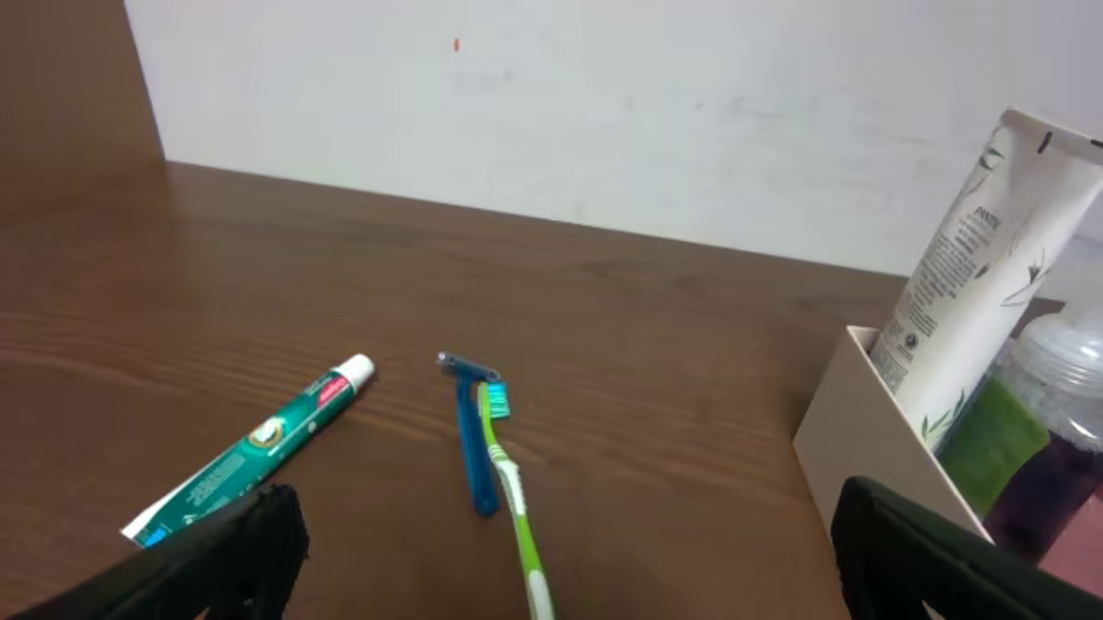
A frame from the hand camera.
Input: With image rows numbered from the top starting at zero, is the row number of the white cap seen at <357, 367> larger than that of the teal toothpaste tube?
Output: no
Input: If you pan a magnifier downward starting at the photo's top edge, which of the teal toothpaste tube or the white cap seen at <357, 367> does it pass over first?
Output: the white cap
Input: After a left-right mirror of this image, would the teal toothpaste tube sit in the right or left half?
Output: right
